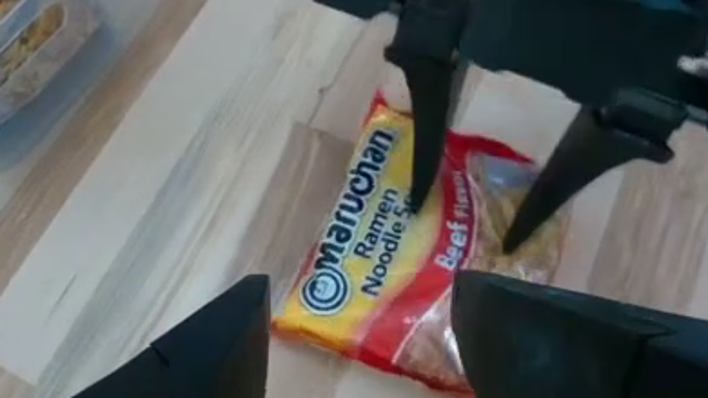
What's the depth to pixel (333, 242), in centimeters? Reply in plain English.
Looks like 26.7 centimetres.

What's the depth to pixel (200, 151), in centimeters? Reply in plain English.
Looks like 31.6 centimetres.

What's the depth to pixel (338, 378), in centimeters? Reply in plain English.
Looks like 27.3 centimetres.

